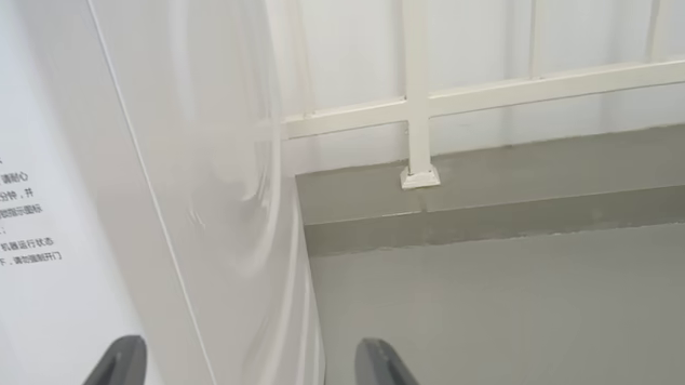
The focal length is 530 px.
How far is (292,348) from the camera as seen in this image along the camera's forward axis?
1.323 ft

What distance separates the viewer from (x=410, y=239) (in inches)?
29.80

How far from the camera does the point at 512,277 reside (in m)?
0.68

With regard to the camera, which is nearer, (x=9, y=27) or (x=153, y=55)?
(x=9, y=27)

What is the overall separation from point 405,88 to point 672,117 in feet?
1.25

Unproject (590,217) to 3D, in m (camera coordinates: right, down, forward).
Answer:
(0.310, 0.036, 0.745)

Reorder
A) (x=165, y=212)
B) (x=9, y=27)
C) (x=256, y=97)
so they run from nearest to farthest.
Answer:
(x=9, y=27), (x=165, y=212), (x=256, y=97)

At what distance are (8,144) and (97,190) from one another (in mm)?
28

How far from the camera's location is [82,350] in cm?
16.9

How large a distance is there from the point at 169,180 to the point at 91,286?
0.06 metres

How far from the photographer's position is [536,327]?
61.2cm

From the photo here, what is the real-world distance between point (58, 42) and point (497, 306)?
59.0 centimetres

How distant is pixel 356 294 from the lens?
68.7cm

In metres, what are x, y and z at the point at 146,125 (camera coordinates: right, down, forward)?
(-0.070, -0.024, 0.186)

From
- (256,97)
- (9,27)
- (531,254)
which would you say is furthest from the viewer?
(531,254)

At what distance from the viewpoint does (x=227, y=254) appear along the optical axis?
10.52 inches

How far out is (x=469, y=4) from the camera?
0.72 meters

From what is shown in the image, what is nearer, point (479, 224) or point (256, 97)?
point (256, 97)

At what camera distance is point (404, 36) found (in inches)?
28.39

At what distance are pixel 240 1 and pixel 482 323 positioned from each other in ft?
1.47

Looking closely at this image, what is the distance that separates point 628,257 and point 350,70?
1.328ft

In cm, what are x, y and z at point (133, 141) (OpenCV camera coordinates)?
(-7.0, -1.8, 17.5)
